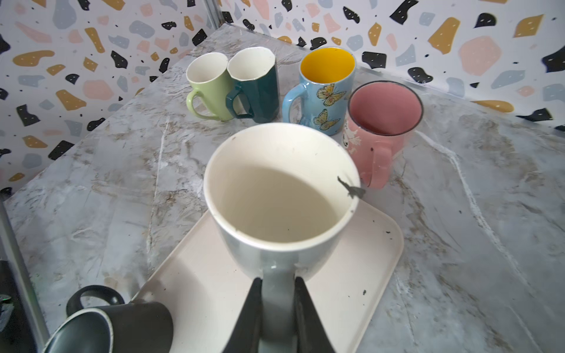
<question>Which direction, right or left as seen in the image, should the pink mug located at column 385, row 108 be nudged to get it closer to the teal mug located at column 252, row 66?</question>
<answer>left</answer>
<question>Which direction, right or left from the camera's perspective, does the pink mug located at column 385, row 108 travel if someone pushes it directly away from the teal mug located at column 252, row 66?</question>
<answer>right</answer>
